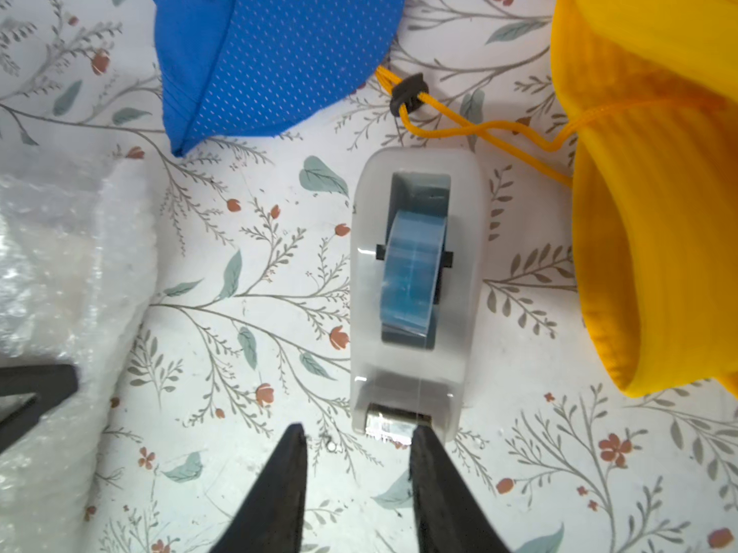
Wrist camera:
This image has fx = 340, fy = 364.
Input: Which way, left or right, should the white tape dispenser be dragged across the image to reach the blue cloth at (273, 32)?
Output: Left.
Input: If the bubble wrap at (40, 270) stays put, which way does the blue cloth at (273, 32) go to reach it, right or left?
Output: Left.
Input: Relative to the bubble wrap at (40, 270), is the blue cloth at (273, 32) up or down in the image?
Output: Up.
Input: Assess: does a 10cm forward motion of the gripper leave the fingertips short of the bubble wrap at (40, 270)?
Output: No.
